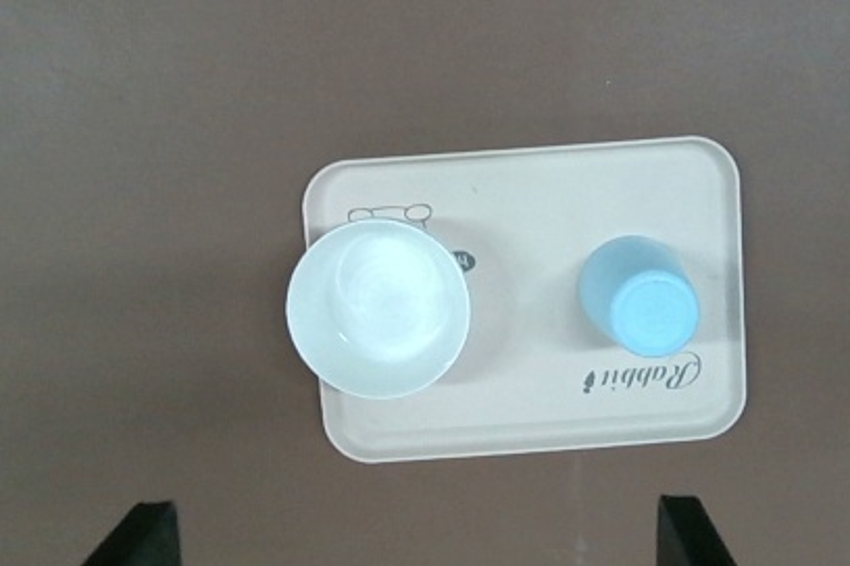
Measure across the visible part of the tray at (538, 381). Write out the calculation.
Physical span ≈ 21.9 cm
Edge pixels: (517, 151), (538, 450)
Span in pixels = √((538 - 517)² + (450 - 151)²) = 300 px
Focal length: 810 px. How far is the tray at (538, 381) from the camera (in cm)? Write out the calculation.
Distance = focal length × physical span / span in pixels = 810 × 21.9 / 300 = 59.1 cm
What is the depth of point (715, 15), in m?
0.557
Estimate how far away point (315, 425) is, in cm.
58.9
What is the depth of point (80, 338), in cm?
58.1
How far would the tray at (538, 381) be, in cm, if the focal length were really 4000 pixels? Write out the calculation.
Distance = focal length × physical span / span in pixels = 4000 × 21.9 / 300 = 292.0 cm
